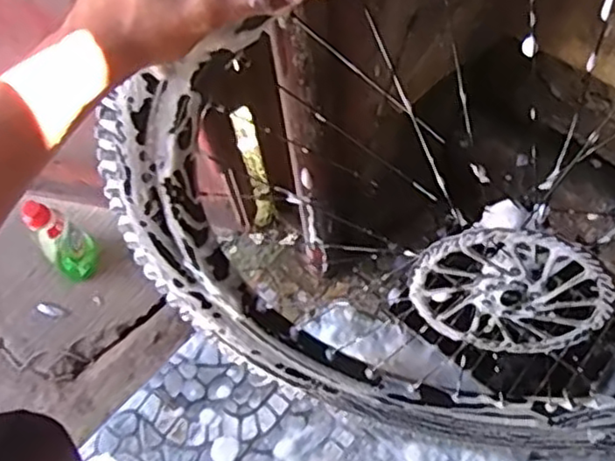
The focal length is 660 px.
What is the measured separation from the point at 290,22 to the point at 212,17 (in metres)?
0.13

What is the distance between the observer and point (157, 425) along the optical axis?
87.1 centimetres

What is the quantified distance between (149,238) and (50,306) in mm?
400

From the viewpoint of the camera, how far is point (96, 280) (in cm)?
99.1

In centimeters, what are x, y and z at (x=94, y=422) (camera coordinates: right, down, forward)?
(-26.5, 24.7, 89.7)

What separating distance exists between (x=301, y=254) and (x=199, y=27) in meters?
0.57

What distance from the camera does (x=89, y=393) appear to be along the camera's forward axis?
0.93 metres

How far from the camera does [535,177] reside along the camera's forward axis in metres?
0.85

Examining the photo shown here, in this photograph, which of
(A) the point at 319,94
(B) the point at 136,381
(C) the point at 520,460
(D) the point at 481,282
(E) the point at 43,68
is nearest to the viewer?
(E) the point at 43,68

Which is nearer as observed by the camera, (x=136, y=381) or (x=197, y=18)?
(x=197, y=18)

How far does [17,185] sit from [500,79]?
2.003 ft

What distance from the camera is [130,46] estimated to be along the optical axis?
1.337 ft

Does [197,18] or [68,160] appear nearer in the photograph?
[197,18]

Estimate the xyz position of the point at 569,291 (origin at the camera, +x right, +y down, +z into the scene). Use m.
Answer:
(0.222, 0.052, 0.527)

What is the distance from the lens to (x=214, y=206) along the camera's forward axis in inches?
37.51

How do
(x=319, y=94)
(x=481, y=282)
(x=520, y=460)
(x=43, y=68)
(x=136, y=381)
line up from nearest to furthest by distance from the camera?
(x=43, y=68)
(x=481, y=282)
(x=319, y=94)
(x=520, y=460)
(x=136, y=381)

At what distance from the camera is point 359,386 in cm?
79.2

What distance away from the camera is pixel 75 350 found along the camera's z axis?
95.0cm

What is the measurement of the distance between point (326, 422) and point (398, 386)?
0.412 feet

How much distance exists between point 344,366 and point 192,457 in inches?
9.03

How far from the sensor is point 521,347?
592 mm

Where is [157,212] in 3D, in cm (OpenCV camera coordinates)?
(-13.0, -1.6, 61.6)

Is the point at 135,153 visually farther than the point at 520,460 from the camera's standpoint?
No
